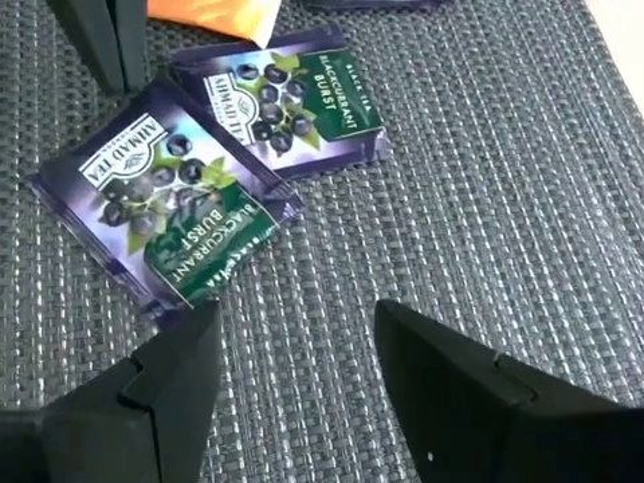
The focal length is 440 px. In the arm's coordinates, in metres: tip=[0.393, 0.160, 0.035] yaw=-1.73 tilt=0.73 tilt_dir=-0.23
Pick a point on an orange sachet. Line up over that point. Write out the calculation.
Orange sachet: pixel (243, 19)
Where the gripper would land: (287, 342)
Gap right in the picture ≈ -0.019 m
Gap up in the picture ≈ 0.137 m
Picture right, in the arm's axes = (cos(yaw), sin(yaw)) = (cos(-1.73), sin(-1.73)) = (-0.159, -0.987)
Picture up, in the arm's axes = (-sin(yaw), cos(yaw)) = (0.987, -0.159)
Move = gap right · picture right + gap up · picture up = -0.019 · (-0.159, -0.987) + 0.137 · (0.987, -0.159) = (0.138, -0.003) m
Target = tip + move = (0.393, 0.160) + (0.138, -0.003) = (0.531, 0.157) m
Distance to move = √(0.138² + (-0.003)²) = 0.138 m
Lined up before the move (within 0.02 m)? 0.138 ≥ 0.02, so no
